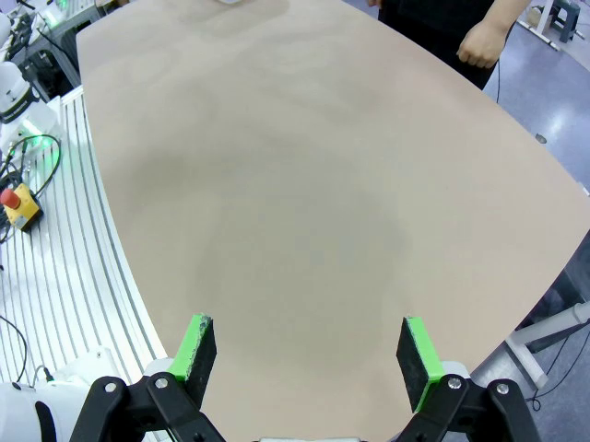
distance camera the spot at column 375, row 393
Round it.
12 inches

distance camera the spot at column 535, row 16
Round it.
83 inches

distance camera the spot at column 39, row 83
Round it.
65 inches

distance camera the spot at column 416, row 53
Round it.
21 inches

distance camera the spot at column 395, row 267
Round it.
14 inches

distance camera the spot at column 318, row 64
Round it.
20 inches

